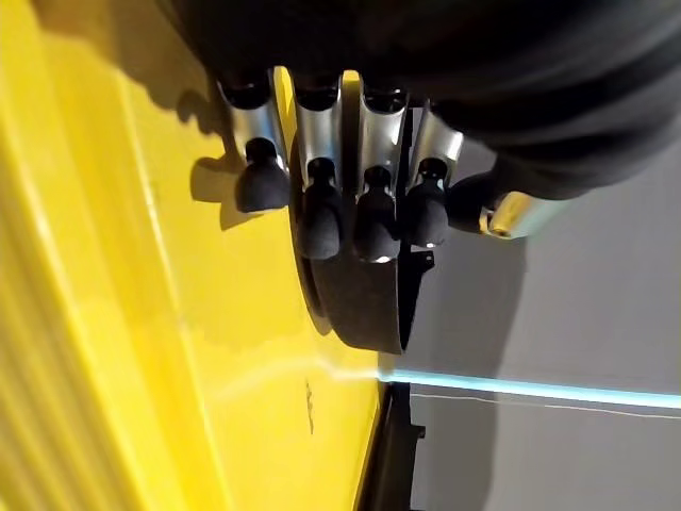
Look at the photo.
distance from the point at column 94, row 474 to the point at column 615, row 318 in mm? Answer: I get 862 mm.
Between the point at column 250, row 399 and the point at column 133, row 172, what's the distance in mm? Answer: ~87 mm
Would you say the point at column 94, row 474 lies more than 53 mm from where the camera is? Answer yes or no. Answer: yes
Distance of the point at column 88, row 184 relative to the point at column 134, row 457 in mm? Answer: Looks like 62 mm.
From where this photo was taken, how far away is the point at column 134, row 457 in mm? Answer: Depth: 79 mm.
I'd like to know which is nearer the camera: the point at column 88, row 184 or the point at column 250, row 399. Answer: Looks like the point at column 88, row 184.
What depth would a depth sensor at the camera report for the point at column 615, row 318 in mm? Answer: Roughly 687 mm from the viewpoint.
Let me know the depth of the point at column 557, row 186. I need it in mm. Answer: Roughly 89 mm.
